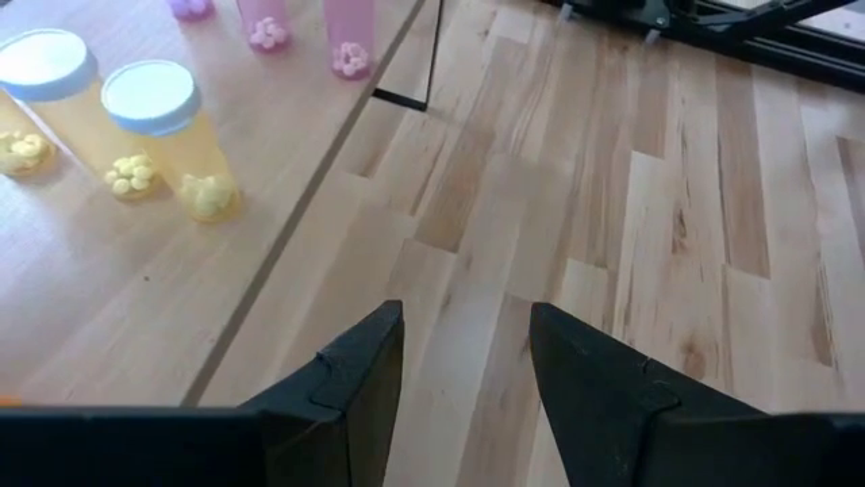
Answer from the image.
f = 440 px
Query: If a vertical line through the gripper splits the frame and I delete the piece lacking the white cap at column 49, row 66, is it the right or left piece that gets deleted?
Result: Right.
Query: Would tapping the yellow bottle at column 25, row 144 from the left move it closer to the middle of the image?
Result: Yes.
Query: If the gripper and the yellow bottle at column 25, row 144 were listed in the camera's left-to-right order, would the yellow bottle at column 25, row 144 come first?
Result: Yes.
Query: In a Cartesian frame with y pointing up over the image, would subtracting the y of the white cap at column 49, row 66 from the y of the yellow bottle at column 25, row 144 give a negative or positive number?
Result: Negative.
